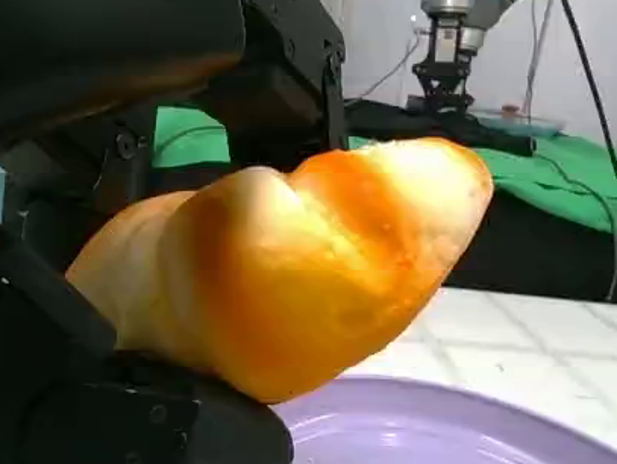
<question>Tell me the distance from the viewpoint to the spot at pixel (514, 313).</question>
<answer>50.4 cm.</answer>
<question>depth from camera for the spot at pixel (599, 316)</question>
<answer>52.6 cm.</answer>
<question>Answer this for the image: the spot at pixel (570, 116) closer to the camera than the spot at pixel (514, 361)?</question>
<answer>No.</answer>
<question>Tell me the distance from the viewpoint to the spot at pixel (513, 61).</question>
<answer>160.1 cm.</answer>
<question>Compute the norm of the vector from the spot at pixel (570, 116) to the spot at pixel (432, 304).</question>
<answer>133.3 cm.</answer>
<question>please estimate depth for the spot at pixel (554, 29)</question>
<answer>158.1 cm.</answer>
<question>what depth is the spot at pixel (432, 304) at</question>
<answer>49.4 cm.</answer>
